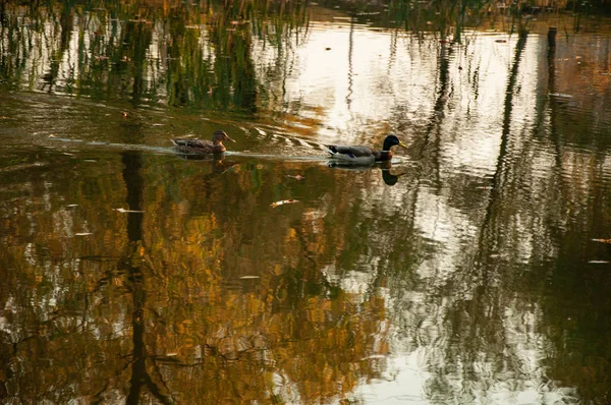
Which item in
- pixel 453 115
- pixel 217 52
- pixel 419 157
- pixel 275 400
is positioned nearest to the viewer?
pixel 275 400

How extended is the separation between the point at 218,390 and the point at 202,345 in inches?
46.0

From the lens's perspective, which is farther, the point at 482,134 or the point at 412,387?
the point at 482,134

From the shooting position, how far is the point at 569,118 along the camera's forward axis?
96.0 feet

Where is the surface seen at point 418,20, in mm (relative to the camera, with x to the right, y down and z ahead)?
(3081, -4977, 50312)

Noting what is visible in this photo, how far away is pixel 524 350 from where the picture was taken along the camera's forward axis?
13.3m

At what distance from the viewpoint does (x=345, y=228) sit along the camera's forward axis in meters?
18.0

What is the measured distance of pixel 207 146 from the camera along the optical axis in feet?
76.2

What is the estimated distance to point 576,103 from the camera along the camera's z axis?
31.9 m

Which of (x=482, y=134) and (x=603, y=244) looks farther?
(x=482, y=134)

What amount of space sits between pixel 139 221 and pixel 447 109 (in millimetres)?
12810

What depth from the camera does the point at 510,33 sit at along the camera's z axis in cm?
4584

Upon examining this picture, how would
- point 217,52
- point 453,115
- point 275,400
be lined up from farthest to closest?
1. point 217,52
2. point 453,115
3. point 275,400

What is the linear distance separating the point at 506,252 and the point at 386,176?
558 centimetres

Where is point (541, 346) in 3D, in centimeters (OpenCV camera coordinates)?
(172, 105, 1341)

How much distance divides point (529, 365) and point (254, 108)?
16.0 meters

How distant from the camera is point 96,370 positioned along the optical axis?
1191 cm

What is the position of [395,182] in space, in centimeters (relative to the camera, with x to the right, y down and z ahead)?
(108, -24, 2206)

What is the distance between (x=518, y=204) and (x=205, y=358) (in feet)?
27.6

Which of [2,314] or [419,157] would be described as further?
[419,157]

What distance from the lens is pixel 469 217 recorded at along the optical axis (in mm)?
19125

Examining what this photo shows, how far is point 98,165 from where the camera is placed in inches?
846

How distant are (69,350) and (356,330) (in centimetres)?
232
